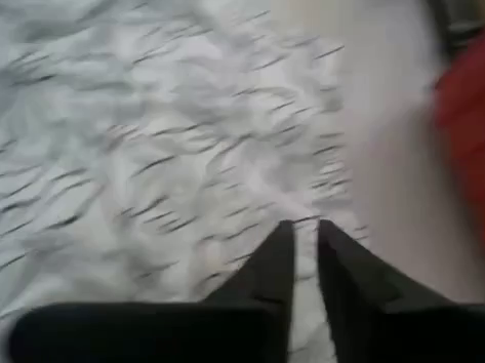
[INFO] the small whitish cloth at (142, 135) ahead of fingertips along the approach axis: 12.5 cm
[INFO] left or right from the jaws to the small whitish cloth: left
